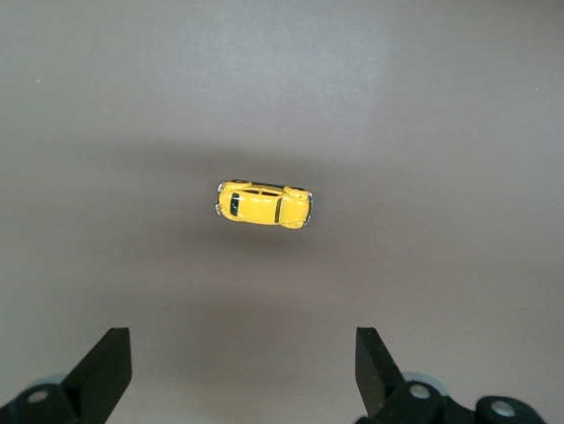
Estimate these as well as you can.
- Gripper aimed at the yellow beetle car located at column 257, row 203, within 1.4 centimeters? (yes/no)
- No.
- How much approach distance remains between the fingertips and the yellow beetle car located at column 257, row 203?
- 26 centimeters.
